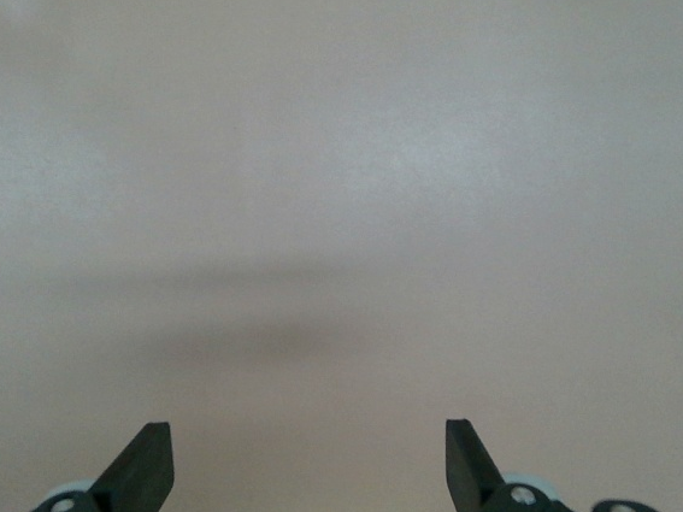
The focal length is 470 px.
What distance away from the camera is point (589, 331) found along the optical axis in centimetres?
61.6

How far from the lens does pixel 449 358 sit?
0.626m

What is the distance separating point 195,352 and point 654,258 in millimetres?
621

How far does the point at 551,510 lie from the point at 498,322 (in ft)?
1.782

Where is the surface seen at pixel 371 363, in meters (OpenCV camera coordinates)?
(0.041, 0.145, 0.631)

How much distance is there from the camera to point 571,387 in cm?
62.7

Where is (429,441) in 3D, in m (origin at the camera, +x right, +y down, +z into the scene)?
(0.122, 0.257, 0.642)

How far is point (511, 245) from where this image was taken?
605 millimetres

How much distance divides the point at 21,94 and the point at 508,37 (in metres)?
0.623

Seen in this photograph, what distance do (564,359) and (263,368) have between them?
407 mm

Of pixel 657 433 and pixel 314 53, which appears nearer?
pixel 314 53

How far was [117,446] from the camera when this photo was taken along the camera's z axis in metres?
0.650

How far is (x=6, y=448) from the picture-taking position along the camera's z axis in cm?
65.7

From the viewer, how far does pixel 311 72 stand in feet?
1.913

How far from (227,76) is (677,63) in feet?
1.832

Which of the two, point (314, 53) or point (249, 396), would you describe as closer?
point (314, 53)

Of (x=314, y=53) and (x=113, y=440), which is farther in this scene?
(x=113, y=440)

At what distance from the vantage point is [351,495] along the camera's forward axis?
25.80 inches

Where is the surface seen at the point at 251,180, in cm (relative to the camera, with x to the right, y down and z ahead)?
(-11.7, -9.8, 60.3)

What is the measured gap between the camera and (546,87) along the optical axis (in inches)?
22.76

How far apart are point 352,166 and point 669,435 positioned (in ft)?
1.858
